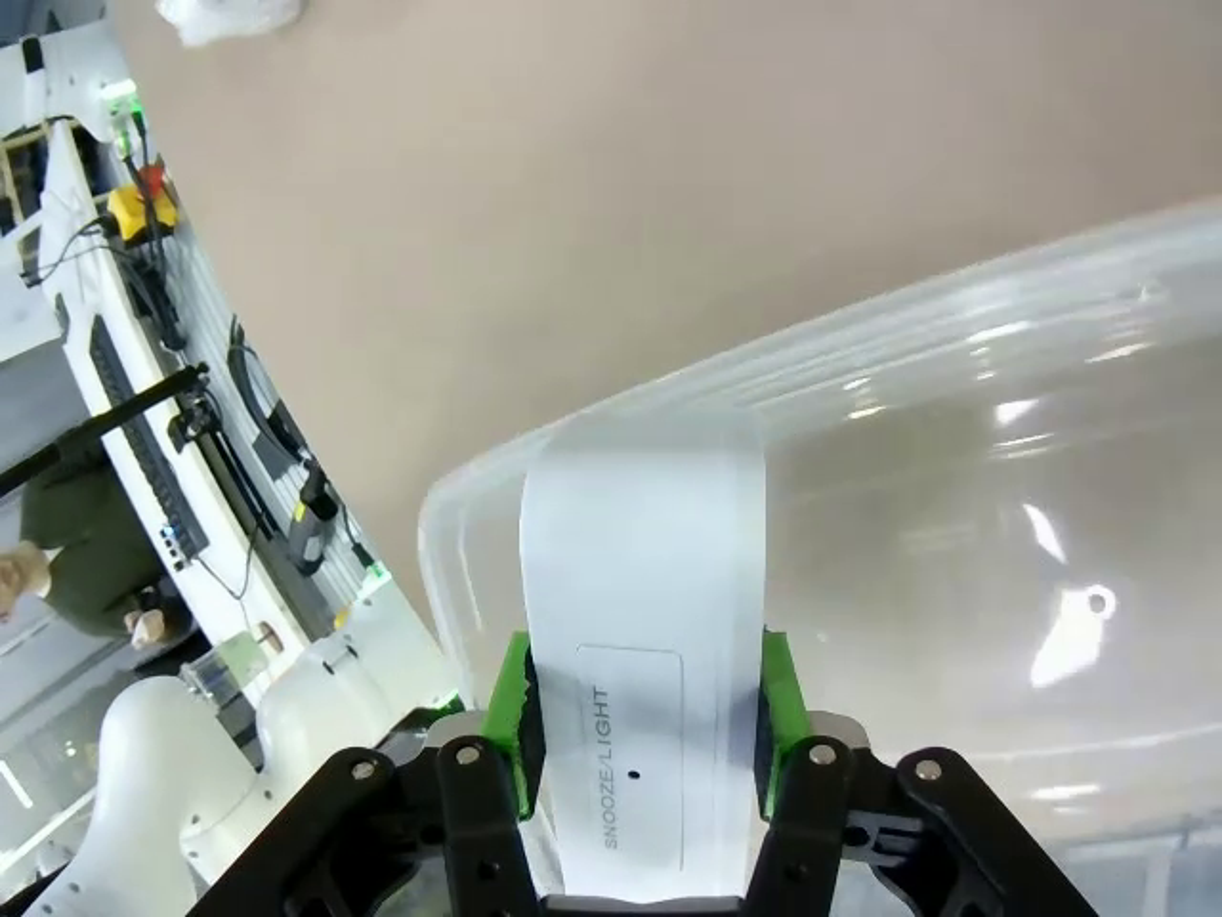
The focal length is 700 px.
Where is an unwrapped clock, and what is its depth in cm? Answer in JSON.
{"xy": [638, 633], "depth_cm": 12.3}
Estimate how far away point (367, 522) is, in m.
0.48
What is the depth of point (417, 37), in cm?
26.7
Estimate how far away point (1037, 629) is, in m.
0.23
